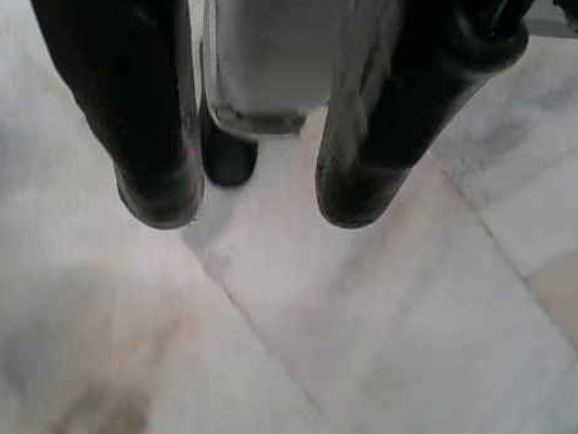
Can you measure the spot at pixel [191, 303] to the spot at pixel [212, 281]?
A) 8.2 centimeters
B) 3.6 centimeters
C) 2.4 centimeters
D) 5.5 centimeters
Answer: B
what is distance between the spot at pixel [88, 321] and the spot at pixel [538, 371]
A) 96.2 centimeters
B) 58.8 centimeters
Answer: B
Compared to the spot at pixel [191, 303], how much farther from the lens is the spot at pixel [538, 371]?
A) 4.3 centimeters
B) 9.0 centimeters
C) 1.0 centimeters
D) 2.0 centimeters
Answer: B
How far into the scene is the spot at pixel [274, 298], counting from the camera?
A) 169.7 centimeters
B) 102.1 centimeters
C) 61.4 centimeters
Answer: C
Along the viewing direction, how far away is the spot at pixel [212, 281]?
A) 60.1 centimeters
B) 97.3 centimeters
C) 37.1 centimeters
D) 157.7 centimeters
Answer: A
Taking 140 centimeters as the threshold, is the spot at pixel [88, 321] beyond it from the camera?
A) No
B) Yes
Answer: A
Estimate how far from the lens the spot at pixel [27, 400] is.
A) 57.2 centimeters
B) 95.8 centimeters
C) 34.1 centimeters
D) 20.4 centimeters
Answer: A
